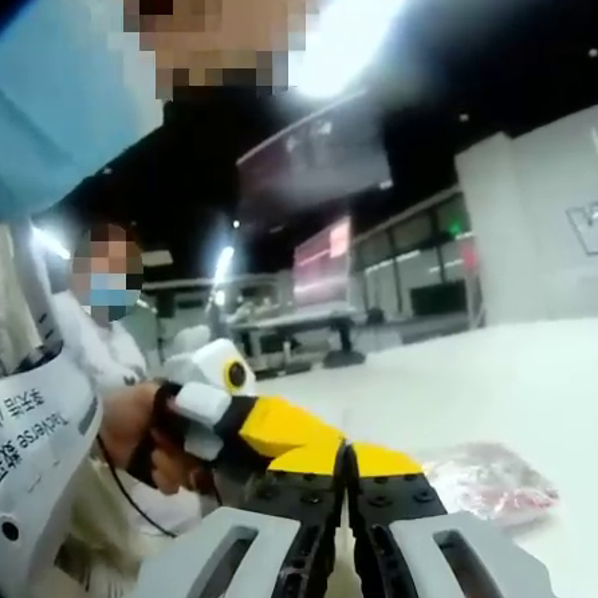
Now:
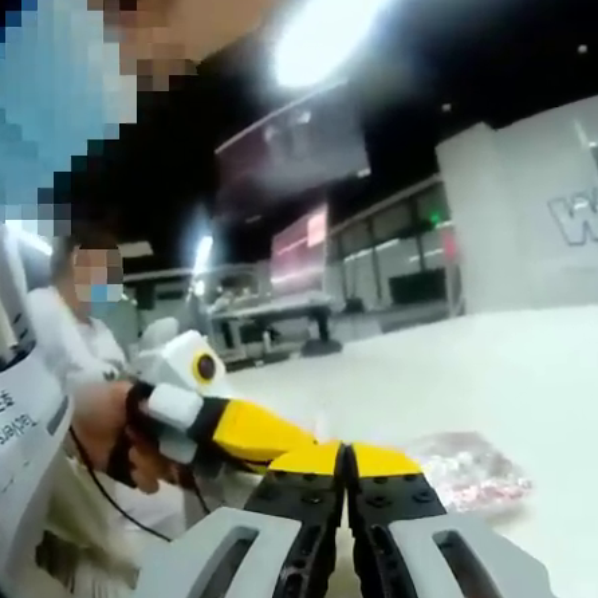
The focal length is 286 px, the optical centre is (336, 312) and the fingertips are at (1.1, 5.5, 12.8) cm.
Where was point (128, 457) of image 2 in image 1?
[150, 459]
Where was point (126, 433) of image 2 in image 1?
[151, 435]
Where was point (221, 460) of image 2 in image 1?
[247, 461]
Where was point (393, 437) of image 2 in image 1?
[418, 447]
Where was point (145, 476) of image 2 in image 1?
[165, 478]
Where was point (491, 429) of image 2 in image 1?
[516, 440]
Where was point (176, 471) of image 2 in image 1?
[194, 478]
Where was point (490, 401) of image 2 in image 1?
[513, 412]
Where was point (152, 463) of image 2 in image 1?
[173, 465]
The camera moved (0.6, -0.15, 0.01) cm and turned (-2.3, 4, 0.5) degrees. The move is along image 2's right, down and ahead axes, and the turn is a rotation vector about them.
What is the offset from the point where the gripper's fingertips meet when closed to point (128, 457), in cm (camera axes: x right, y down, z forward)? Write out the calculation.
Same point in image 1: (150, 459)
Lens distortion: too large to triangulate
Depth by eye ≈ 13.3 cm
Right of the camera ≈ -13.8 cm
Down from the camera ≈ 9.7 cm
From the fingertips = (right, down, depth) - fingertips = (-13.8, 9.7, 13.3) - (1.1, 5.5, 12.8) = (-14.9, 4.2, 0.5) cm
Would closing now pinch that exact spot? no
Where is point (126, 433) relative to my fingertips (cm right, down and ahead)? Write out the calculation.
Same point in image 1: (151, 435)
Lens distortion: too large to triangulate
Depth by eye ≈ 13.7 cm
Right of the camera ≈ -13.8 cm
Down from the camera ≈ 8.0 cm
From the fingertips = (right, down, depth) - fingertips = (-13.8, 8.0, 13.7) - (1.1, 5.5, 12.8) = (-14.9, 2.5, 0.9) cm
Would closing now pinch that exact spot? no
